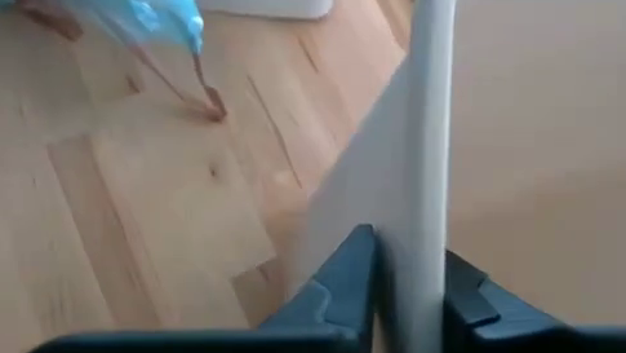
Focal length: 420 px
Q: Which is farther from the spot the photo was taken from, the spot at [39, 27] or the spot at [94, 322]?
A: The farther one is the spot at [39, 27].
Q: Work out how far the spot at [109, 145] is from the camera's viewpoint.
A: The camera is 35.7 cm from the spot at [109, 145].
Q: Distance of the spot at [102, 168] from the lens?
A: It's roughly 35.1 cm from the lens.
Q: How far off is the spot at [254, 179] from the spot at [102, 168]?
A: 12.1 cm or so.
Q: So which is further, the spot at [112, 184] or the spot at [315, 65]?
A: It's the spot at [315, 65].
Q: camera to the spot at [254, 179] distance pls
A: Around 37.6 cm.
